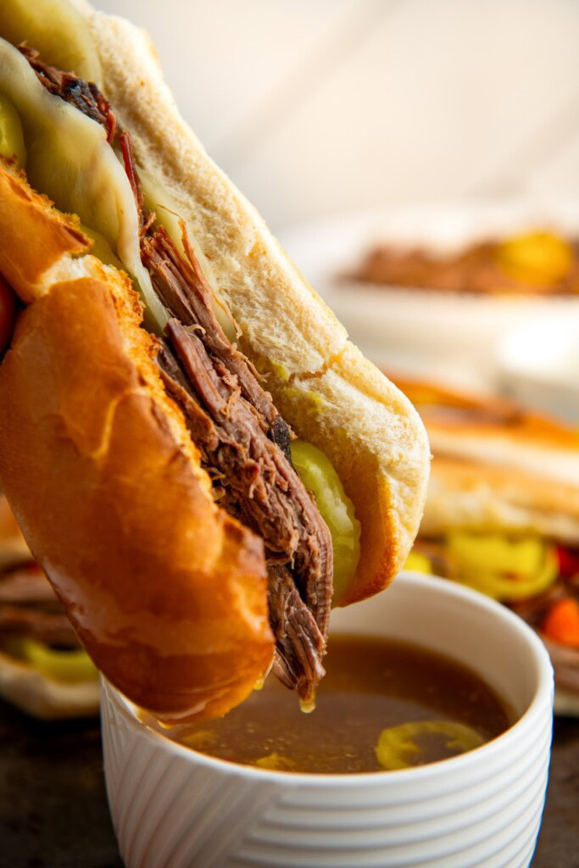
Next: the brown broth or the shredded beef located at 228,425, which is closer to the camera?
The shredded beef

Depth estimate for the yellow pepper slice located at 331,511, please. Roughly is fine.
27 cm

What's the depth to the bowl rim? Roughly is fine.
26 cm

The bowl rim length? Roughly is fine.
8 cm

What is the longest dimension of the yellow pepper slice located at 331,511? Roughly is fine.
3 cm

